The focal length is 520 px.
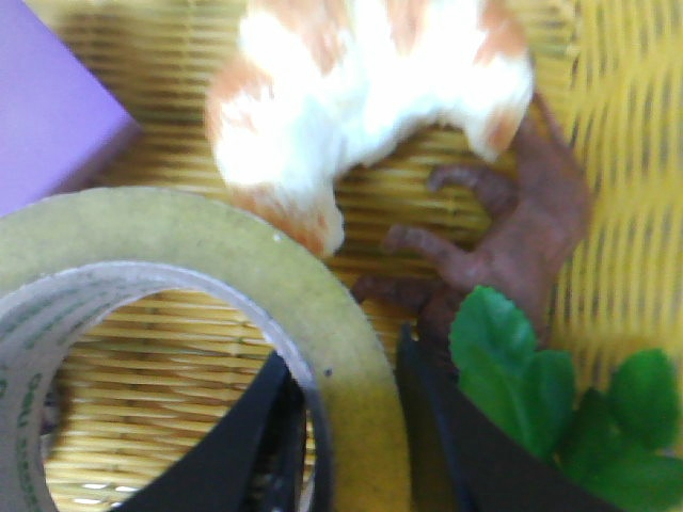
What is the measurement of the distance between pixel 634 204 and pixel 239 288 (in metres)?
0.132

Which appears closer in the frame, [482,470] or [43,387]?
[482,470]

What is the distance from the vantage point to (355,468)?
0.088 m

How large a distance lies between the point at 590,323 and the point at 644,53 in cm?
8.8

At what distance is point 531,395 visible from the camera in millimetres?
144

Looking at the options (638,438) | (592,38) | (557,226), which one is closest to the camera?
(638,438)

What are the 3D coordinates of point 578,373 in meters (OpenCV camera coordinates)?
(0.074, 0.040, 0.164)

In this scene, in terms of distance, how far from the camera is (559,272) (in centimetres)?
17.7

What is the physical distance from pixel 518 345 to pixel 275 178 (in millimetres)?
86

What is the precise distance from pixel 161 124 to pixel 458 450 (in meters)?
0.172

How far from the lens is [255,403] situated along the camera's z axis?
8.9 cm

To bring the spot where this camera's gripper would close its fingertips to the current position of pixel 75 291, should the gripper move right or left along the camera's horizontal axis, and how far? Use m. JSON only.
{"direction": "left", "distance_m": 0.053}

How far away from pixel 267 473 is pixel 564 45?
0.622ft

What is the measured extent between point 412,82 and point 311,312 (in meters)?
0.090

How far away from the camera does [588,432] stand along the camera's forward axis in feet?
0.470

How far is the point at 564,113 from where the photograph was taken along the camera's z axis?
19.5cm

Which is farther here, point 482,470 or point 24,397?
point 24,397

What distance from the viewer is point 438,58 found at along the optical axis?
0.150 meters

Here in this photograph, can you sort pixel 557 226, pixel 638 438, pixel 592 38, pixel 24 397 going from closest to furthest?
pixel 24 397 < pixel 638 438 < pixel 557 226 < pixel 592 38

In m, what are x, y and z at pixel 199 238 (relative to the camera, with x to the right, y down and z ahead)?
(-0.024, -0.001, 0.090)

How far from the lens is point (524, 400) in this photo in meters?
0.143

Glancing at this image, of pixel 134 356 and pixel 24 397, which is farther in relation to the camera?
pixel 134 356

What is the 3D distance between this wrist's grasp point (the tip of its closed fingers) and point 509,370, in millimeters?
53

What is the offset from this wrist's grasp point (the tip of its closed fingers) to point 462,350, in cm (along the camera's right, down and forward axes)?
(3.2, -0.2, 3.1)

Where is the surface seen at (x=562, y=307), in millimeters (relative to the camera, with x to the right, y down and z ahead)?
(75, 21, 176)

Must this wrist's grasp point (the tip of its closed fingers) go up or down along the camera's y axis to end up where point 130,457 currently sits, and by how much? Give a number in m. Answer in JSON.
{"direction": "down", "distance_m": 0.043}

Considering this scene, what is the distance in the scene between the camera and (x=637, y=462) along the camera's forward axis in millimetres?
133
